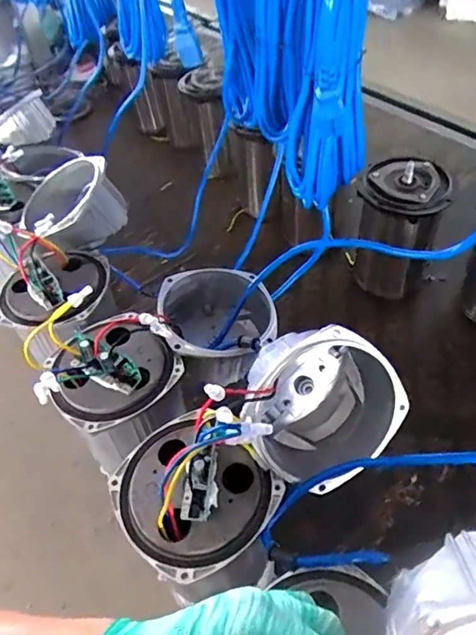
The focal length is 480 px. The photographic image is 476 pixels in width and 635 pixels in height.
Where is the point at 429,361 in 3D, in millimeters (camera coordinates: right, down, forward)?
(310, 72, 783)

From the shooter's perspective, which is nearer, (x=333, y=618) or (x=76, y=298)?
(x=333, y=618)

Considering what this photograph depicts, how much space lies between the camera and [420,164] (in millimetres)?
752

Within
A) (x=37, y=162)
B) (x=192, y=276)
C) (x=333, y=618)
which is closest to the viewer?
(x=333, y=618)

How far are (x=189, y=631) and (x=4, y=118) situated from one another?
2.865 feet

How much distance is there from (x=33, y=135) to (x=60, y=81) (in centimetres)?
49.1

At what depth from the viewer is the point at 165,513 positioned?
39.3cm

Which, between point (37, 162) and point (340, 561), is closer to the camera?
point (340, 561)

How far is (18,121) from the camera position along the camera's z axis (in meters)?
0.870

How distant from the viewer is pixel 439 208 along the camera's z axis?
70.5 cm

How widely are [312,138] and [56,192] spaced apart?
0.381 metres

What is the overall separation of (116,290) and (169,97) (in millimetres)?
562

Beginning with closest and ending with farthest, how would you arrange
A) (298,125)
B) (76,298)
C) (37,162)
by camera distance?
(76,298) < (298,125) < (37,162)

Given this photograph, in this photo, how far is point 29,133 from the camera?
0.859 meters

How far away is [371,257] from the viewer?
0.880m

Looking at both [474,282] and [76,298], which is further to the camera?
[474,282]

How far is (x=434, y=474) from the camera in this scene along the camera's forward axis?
63.6 centimetres

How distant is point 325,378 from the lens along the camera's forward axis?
1.573 ft

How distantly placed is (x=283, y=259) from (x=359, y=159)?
5.54 inches

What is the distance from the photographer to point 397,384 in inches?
16.75

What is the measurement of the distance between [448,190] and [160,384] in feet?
1.660

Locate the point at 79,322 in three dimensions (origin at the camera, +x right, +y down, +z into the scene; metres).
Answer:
(-0.186, 0.006, 0.567)

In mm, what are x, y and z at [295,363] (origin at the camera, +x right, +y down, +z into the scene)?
(56, 45, 470)
